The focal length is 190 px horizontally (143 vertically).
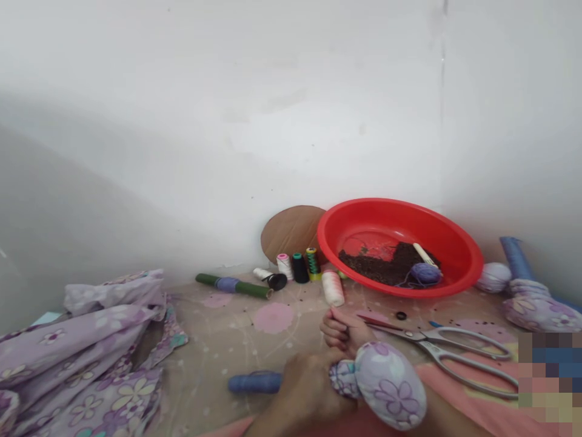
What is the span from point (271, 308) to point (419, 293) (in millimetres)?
341

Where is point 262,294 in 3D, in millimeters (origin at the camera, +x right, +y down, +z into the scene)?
(-80, 284, 533)

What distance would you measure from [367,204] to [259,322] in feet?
1.637

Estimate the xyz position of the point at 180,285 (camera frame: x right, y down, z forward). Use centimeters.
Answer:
(-37.0, 29.7, 62.8)

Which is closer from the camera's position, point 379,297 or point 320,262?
point 379,297

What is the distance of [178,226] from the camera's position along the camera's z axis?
0.562 m

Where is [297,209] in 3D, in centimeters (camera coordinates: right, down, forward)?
(2.2, -3.9, 61.0)

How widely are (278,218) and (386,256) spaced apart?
14.60 inches

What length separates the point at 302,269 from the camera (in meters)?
0.574

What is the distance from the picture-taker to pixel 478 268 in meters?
0.446

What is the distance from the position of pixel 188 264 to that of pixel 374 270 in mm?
573

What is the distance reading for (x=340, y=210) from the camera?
22.45 inches

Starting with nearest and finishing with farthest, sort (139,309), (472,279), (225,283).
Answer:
(139,309) → (472,279) → (225,283)

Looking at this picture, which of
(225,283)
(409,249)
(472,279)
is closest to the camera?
(472,279)

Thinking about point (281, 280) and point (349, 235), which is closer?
point (281, 280)

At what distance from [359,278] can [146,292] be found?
47.3 centimetres

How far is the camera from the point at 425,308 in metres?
0.438

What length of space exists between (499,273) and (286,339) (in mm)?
506

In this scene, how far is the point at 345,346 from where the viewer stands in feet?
0.977

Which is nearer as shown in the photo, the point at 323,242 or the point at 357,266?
the point at 323,242

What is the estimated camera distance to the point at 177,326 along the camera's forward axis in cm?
45.2

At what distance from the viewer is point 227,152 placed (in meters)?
0.530

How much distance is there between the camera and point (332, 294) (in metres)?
0.470
